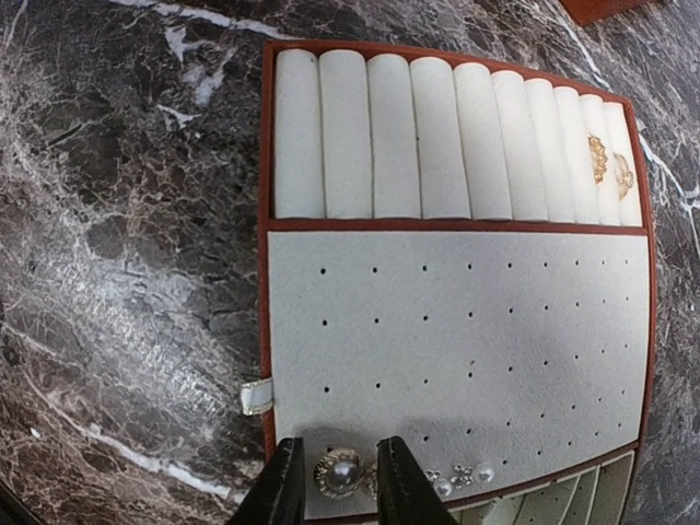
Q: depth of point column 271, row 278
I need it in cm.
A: 9.9cm.
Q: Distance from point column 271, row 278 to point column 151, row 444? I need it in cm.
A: 8.0cm.
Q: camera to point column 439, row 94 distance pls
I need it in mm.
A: 112mm.
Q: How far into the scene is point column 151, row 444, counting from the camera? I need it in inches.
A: 4.4in.
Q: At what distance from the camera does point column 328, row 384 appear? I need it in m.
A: 0.099m.
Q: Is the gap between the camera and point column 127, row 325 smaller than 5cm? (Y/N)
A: N.
